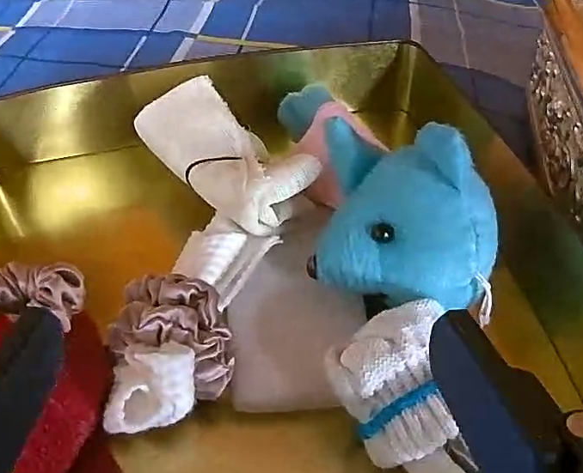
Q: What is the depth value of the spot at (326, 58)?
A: Approx. 0.295 m
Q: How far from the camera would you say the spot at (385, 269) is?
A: Approx. 0.198 m
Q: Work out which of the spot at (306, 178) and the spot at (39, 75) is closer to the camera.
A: The spot at (306, 178)
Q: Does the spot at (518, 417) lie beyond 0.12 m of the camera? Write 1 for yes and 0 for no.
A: 0
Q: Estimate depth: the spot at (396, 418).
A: Approx. 0.162 m
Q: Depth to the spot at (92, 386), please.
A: Approx. 0.171 m
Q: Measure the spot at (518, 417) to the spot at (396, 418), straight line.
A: Approx. 0.085 m
